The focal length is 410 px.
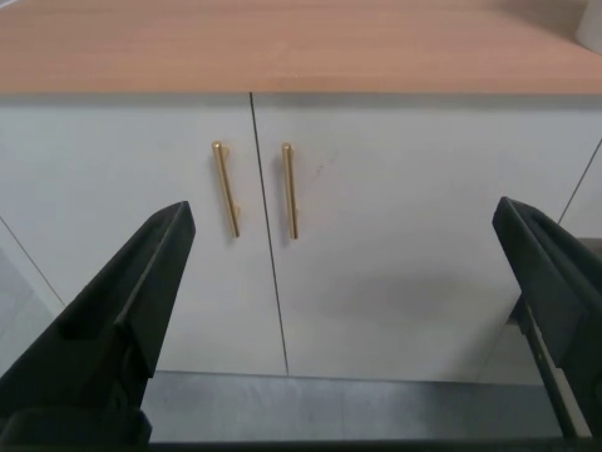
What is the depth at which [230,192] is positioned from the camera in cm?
47.6

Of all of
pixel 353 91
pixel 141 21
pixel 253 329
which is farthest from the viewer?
pixel 253 329

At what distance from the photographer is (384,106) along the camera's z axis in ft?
1.287

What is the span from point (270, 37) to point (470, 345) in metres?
0.566

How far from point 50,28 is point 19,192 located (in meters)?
0.200

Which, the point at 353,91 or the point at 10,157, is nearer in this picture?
the point at 353,91

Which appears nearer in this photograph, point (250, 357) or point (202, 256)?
point (202, 256)

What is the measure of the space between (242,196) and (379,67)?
0.694 ft

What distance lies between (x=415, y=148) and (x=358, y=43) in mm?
120

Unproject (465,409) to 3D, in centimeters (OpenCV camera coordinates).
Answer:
(33.6, 37.4, 80.6)

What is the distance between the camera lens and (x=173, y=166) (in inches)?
18.20

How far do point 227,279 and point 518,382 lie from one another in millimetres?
584

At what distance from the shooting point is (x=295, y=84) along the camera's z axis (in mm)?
374

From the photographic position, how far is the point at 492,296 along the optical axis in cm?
57.8

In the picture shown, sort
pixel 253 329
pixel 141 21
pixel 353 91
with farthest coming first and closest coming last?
pixel 253 329 > pixel 141 21 > pixel 353 91

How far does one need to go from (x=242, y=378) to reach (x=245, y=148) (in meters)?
0.607

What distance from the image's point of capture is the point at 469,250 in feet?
1.698

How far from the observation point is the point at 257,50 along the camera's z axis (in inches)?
15.73

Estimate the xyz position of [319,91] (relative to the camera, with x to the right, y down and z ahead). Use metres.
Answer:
(0.017, -0.124, 0.375)

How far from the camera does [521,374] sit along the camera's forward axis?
2.390ft

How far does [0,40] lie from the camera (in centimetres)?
44.0

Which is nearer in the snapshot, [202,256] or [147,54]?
[147,54]

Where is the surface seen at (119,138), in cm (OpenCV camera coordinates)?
(-19.4, -9.3, 44.3)
